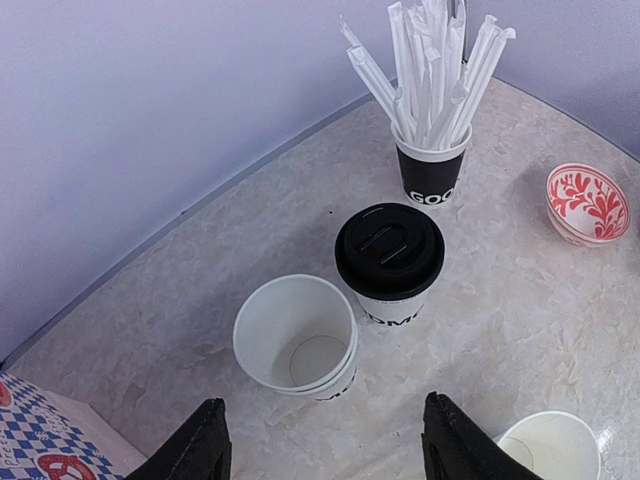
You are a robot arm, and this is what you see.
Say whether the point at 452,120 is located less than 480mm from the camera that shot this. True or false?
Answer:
true
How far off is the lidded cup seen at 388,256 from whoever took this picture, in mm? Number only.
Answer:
265
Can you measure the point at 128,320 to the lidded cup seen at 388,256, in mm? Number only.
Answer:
363
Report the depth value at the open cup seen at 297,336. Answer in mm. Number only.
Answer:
348
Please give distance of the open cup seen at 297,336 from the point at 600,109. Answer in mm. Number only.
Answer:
648
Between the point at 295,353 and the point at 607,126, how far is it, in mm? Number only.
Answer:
664
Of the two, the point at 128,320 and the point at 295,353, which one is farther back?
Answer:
point at 128,320
